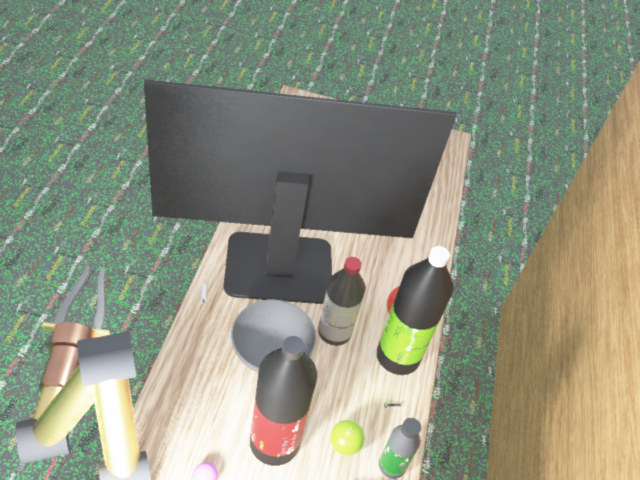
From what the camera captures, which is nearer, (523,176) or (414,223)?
(414,223)

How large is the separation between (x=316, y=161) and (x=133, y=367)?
1.687ft

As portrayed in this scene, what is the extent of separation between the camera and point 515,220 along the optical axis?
262.1 cm

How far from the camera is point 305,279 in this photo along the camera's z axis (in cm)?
145.8

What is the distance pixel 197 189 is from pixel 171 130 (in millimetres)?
142

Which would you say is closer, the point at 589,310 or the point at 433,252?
the point at 433,252

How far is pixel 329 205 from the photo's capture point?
52.45 inches

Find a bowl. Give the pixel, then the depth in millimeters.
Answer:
[269, 330], 1371 millimeters

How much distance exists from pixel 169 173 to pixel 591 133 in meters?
2.286

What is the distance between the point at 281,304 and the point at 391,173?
327 mm

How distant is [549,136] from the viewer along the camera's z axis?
297.5 cm

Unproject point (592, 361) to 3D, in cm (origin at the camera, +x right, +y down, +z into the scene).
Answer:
(53.7, 23.9, 140.3)

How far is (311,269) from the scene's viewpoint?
4.845 ft

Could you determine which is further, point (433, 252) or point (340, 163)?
point (340, 163)

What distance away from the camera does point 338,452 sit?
1.210 meters

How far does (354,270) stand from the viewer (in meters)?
1.229

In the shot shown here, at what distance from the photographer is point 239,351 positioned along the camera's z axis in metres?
1.310

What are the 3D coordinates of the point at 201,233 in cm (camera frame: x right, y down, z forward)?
(-39.6, -2.2, 238.0)
